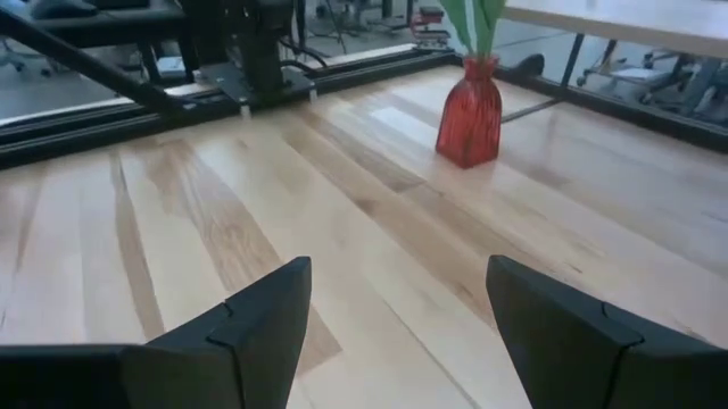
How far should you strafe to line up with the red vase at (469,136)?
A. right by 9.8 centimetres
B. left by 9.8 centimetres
A
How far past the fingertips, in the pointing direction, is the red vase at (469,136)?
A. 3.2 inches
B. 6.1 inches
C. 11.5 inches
C
